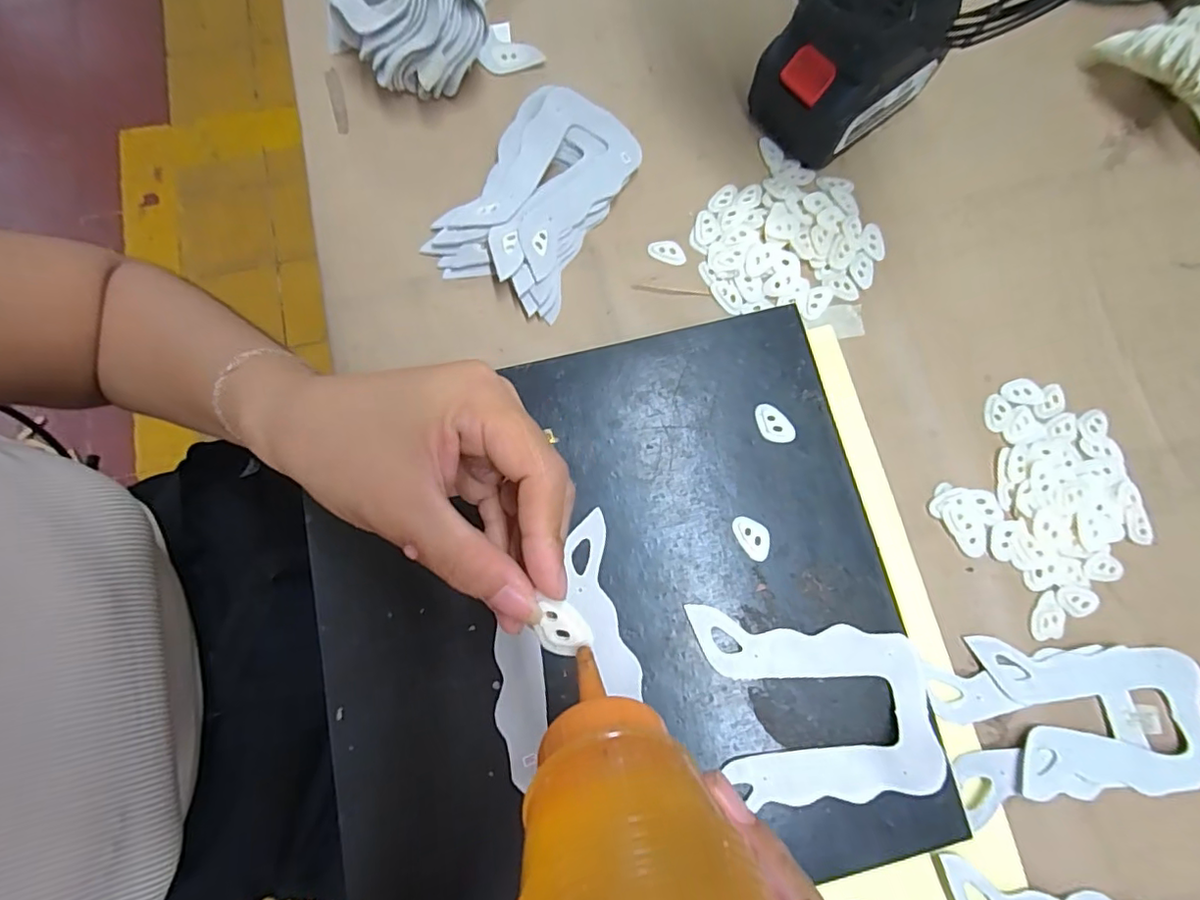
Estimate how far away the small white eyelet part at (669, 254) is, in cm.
36.6
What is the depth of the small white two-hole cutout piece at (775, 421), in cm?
31.7
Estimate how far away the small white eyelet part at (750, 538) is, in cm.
30.3
